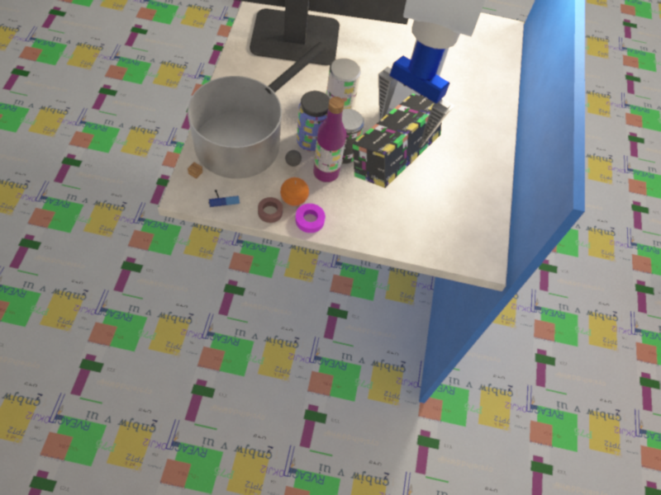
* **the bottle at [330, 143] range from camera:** 4 ft.
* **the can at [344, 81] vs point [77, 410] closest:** The can at [344, 81].
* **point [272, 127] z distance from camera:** 5 ft.
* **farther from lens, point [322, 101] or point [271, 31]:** Point [271, 31].
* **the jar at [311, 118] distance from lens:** 4 ft.
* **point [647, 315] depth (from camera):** 8 ft.
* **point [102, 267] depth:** 7 ft.
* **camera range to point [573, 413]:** 7 ft.
